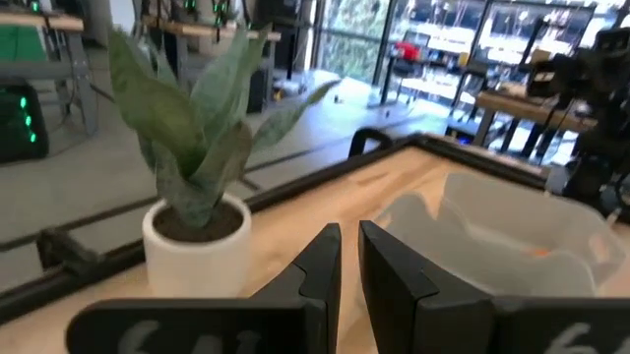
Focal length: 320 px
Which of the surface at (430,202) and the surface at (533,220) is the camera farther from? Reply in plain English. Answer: My answer is the surface at (430,202).
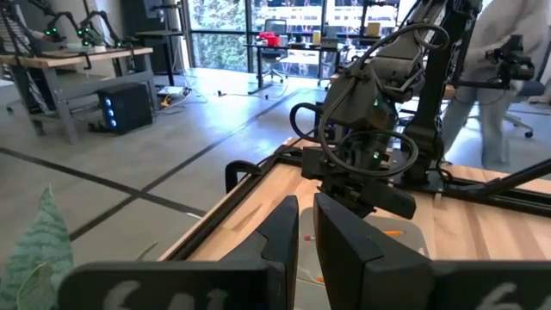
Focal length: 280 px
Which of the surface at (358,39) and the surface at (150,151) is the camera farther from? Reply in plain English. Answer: My answer is the surface at (358,39).
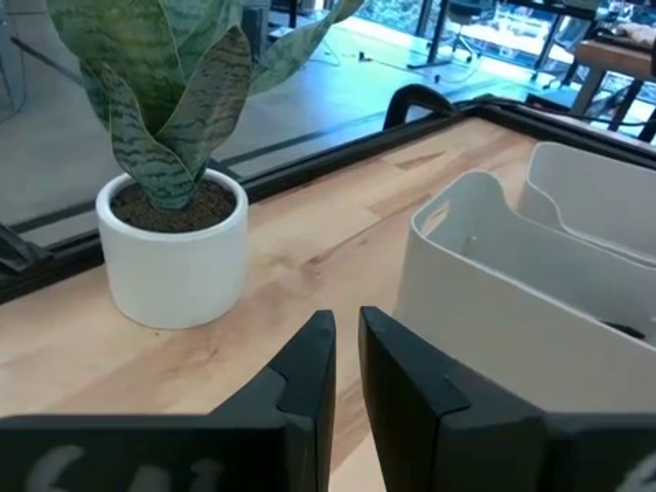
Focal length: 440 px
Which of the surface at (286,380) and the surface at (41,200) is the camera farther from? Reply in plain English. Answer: My answer is the surface at (41,200).
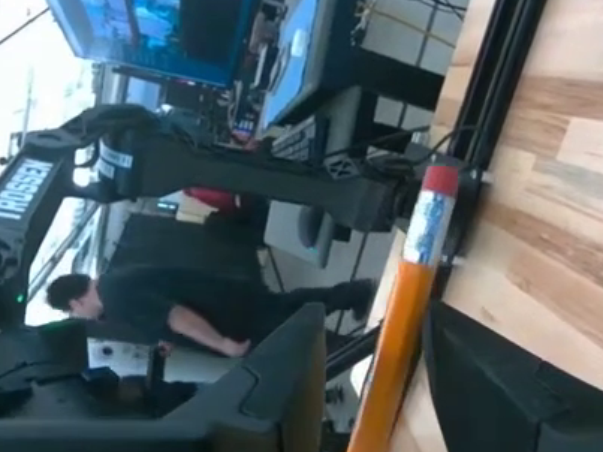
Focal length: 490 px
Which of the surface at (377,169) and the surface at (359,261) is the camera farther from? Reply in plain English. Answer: My answer is the surface at (359,261).
